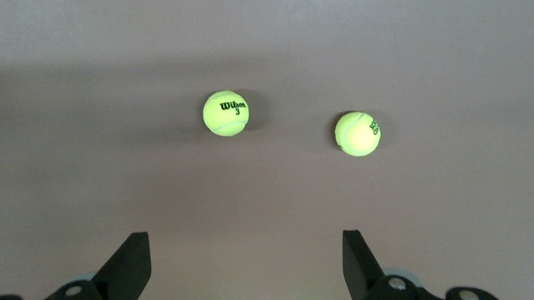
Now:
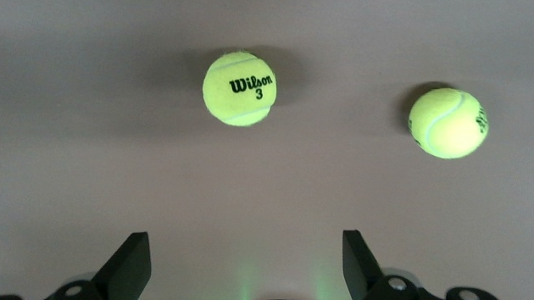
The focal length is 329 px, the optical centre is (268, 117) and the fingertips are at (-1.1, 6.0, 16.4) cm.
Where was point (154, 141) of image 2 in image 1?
[164, 156]
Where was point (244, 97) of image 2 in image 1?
[228, 113]
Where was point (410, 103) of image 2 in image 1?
[335, 124]
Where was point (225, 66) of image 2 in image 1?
[217, 96]
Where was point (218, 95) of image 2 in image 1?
[212, 112]
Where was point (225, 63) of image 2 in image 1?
[217, 95]
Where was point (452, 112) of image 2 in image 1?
[355, 122]
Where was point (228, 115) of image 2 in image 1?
[217, 126]
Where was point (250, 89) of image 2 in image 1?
[232, 108]
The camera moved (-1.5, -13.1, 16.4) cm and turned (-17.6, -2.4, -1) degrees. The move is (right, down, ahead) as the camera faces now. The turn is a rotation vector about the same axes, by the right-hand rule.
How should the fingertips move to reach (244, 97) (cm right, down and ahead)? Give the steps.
In image 1: (228, 113)
Lens distortion: small
Corrected for the turn = (228, 113) rotated by (17.6, 2.4, 1) degrees = (241, 8)
Shift in y = 8 − 97 = -89 px
Pixels from centre = 8 − 117 = -109 px
Depth = (focal length × move down − pixels from centre × move ahead) ÷ shift = (329 × (-13.1) − (-109) × 16.4) ÷ (-89) = (-4309.9 − (-1787.6)) ÷ (-89) = -2522.3 ÷ (-89) = 28.3 cm
Right of the camera = (x − centre x) × depth ÷ focal length = (244 − 268) × 28.3 ÷ 329 = -2.1 cm
Down from the camera = (y − centre y) × depth ÷ focal length = (97 − 117) × 28.3 ÷ 329 = -1.7 cm
Offset = (right, down, depth) − fingertips = (-2.1, -1.7, 28.3) − (-1.1, 6.0, 16.4) = (-1.0, -7.7, 11.9) cm
Would closing now pinch that exact spot? no
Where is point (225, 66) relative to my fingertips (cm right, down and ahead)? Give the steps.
In image 1: (217, 96)
Lens distortion: small
Corrected for the turn = (217, 96) rotated by (17.6, 2.4, 1) degrees = (229, -11)
Shift in y = -11 − 66 = -77 px
Pixels from centre = -11 − 117 = -128 px
Depth = (focal length × move down − pixels from centre × move ahead) ÷ shift = (329 × (-13.1) − (-128) × 16.4) ÷ (-77) = (-4309.9 − (-2099.2)) ÷ (-77) = -2210.7 ÷ (-77) = 28.7 cm
Right of the camera = (x − centre x) × depth ÷ focal length = (225 − 268) × 28.7 ÷ 329 = -3.8 cm
Down from the camera = (y − centre y) × depth ÷ focal length = (66 − 117) × 28.7 ÷ 329 = -4.4 cm
Offset = (right, down, depth) − fingertips = (-3.8, -4.4, 28.7) − (-1.1, 6.0, 16.4) = (-2.7, -10.4, 12.3) cm
Would closing now pinch that exact spot? no
